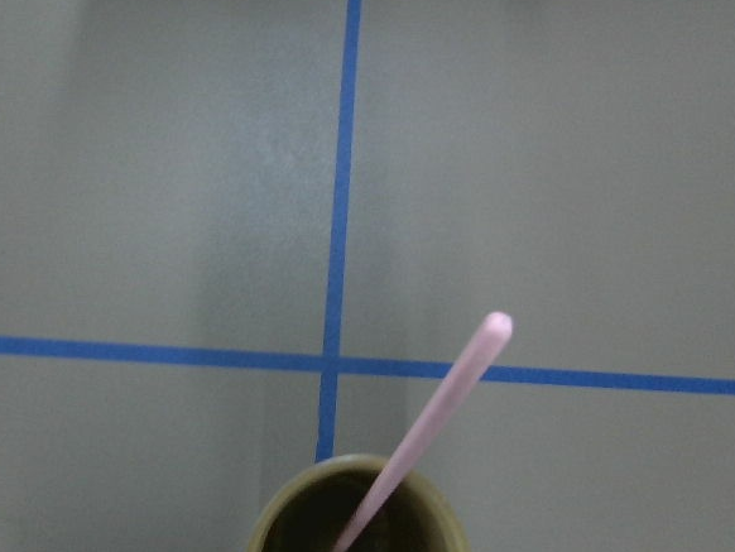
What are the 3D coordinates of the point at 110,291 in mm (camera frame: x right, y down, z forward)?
(-151, 9, 345)

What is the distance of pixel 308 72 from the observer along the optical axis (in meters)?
0.409

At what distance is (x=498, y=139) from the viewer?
41.4cm

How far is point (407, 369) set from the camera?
1.162 ft

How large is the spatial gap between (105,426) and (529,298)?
0.871 ft

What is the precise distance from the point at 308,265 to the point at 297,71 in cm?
14.3

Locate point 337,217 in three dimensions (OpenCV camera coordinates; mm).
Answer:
(-19, -38, 379)

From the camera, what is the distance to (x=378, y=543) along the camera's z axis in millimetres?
311

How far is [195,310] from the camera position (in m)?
0.348

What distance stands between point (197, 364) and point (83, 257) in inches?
3.72

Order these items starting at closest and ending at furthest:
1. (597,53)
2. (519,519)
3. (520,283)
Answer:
(519,519) < (520,283) < (597,53)

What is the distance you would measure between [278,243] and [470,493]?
0.621 feet

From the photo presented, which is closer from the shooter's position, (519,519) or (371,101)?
(519,519)

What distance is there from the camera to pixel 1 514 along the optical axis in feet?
0.991

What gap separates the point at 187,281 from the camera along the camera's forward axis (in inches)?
13.88

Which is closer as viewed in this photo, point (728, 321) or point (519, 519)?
point (519, 519)

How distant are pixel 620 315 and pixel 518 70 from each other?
194 millimetres

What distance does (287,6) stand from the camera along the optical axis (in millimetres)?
423

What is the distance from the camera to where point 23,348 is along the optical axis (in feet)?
1.077

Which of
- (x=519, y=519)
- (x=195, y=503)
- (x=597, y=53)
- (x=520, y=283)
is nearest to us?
(x=195, y=503)

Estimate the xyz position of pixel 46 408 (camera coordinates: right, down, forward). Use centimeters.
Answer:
(-17.6, 7.3, 32.1)

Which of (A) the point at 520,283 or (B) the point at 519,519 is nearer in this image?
(B) the point at 519,519

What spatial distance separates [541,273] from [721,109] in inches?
8.40
